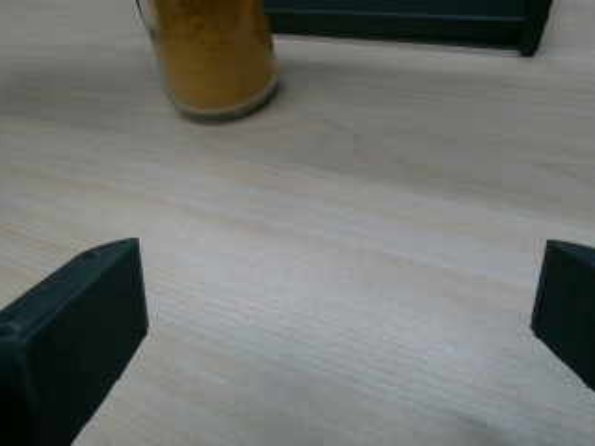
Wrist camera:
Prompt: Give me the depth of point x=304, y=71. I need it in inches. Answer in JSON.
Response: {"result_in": 13.3}

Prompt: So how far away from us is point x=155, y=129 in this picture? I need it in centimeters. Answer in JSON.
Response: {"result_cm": 30.7}

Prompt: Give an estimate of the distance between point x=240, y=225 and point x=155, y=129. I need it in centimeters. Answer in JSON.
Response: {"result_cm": 12.9}

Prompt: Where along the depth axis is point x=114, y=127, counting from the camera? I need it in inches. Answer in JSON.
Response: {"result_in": 12.4}

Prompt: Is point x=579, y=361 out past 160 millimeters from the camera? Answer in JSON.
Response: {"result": false}

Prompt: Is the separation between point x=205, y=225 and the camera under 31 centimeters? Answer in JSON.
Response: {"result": true}

